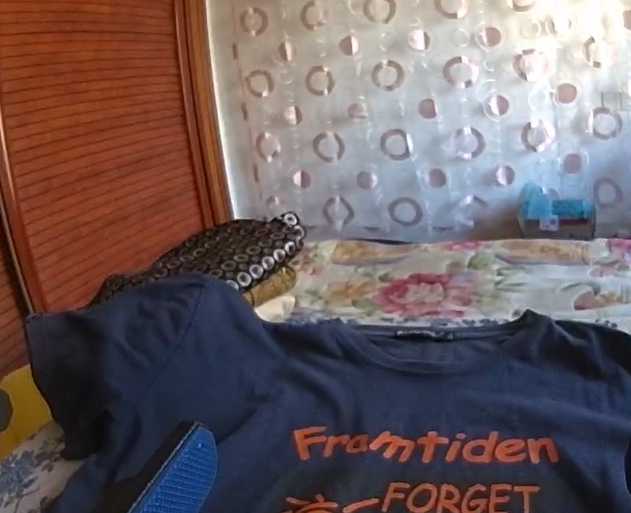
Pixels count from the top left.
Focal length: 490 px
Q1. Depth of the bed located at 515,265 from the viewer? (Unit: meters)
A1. 1.253 meters.

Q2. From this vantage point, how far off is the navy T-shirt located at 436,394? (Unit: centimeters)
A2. 36.6 centimeters.

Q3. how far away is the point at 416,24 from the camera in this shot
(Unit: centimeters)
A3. 192.0 centimeters.

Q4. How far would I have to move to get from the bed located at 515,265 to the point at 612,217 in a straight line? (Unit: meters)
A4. 0.956 meters.

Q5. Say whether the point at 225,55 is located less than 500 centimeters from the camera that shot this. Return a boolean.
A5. True

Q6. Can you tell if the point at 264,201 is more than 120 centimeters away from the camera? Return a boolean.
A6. True

